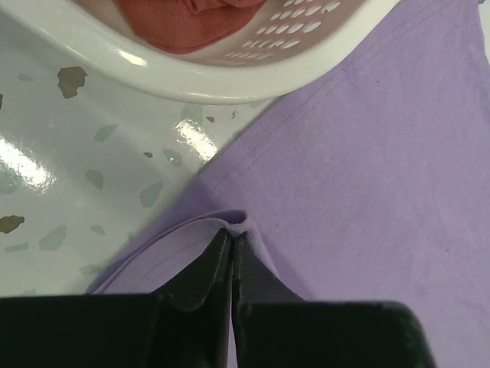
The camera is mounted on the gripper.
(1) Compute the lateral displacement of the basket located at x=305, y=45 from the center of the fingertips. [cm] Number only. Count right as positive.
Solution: 2.8
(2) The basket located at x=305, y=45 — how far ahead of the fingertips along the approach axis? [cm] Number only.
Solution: 2.6
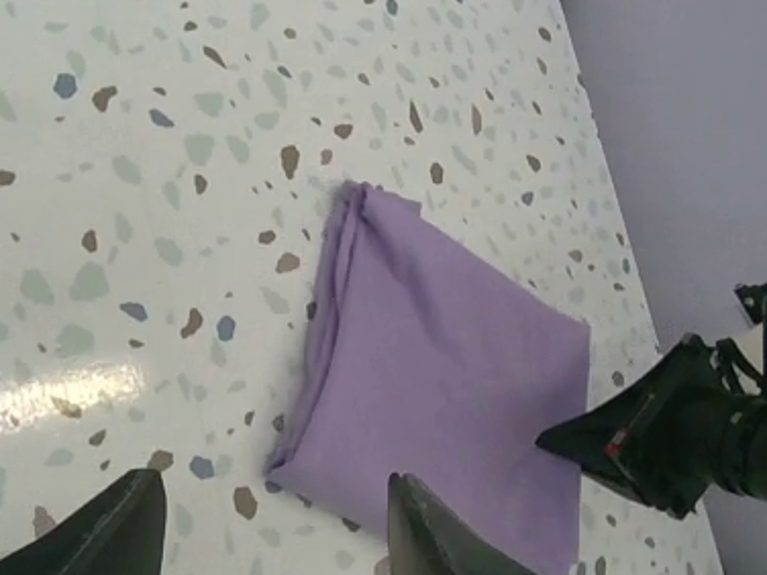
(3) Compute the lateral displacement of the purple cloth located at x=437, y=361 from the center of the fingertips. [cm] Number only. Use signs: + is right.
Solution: 9.4
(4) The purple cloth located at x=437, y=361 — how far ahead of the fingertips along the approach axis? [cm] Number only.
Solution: 28.3
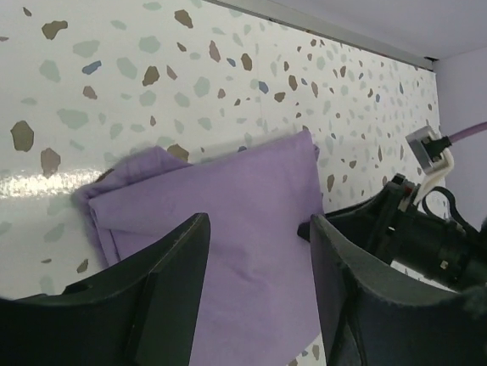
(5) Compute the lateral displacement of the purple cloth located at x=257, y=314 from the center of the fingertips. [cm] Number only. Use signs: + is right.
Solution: -1.1
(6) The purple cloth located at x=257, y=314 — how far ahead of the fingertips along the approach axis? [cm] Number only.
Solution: 2.4
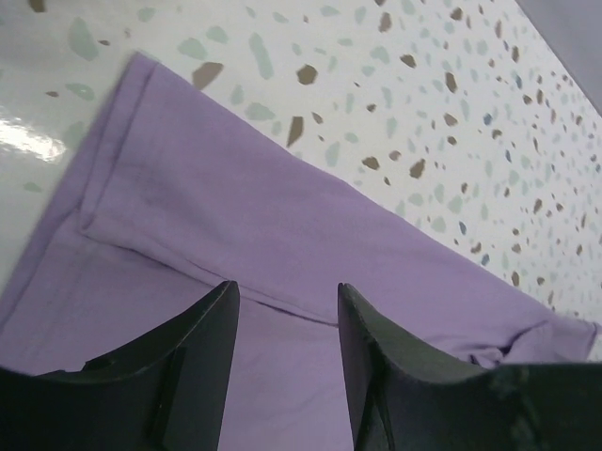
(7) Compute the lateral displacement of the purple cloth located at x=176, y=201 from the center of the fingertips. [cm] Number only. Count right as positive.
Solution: -7.5
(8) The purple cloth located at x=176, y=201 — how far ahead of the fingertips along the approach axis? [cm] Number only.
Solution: 8.9
